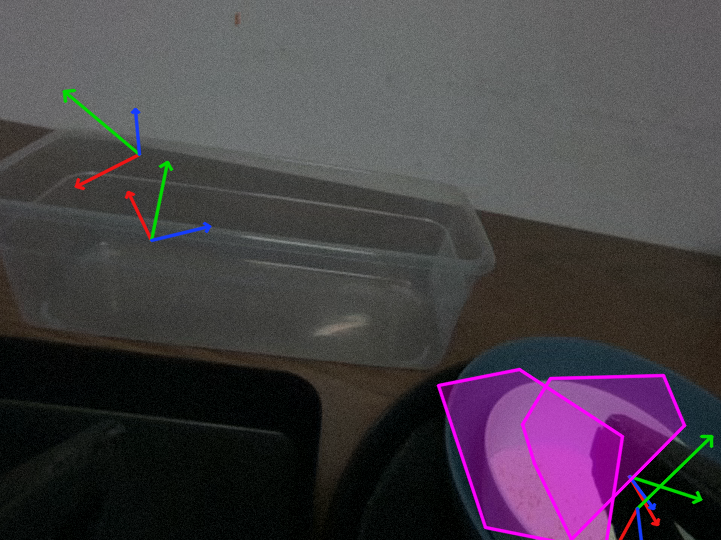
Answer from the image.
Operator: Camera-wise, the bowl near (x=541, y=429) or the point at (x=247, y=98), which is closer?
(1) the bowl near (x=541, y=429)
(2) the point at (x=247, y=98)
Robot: (1)
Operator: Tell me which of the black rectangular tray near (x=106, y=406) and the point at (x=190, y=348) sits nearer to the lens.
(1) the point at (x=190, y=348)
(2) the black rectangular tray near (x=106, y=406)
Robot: (2)
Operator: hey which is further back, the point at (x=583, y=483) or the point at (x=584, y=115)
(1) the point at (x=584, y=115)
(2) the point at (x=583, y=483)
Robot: (1)
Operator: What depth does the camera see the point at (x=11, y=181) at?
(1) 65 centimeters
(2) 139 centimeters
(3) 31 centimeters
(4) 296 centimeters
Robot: (3)
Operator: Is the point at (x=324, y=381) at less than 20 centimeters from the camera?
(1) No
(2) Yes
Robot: (1)
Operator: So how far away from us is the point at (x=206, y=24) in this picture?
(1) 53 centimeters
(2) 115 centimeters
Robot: (1)
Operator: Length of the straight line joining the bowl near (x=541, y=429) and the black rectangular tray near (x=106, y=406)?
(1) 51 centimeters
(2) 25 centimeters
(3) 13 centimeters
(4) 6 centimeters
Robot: (2)
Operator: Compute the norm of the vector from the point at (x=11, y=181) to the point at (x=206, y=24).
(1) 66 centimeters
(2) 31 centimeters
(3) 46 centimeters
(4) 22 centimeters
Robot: (2)
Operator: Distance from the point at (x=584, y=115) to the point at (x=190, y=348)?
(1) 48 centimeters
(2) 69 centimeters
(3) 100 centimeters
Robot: (1)
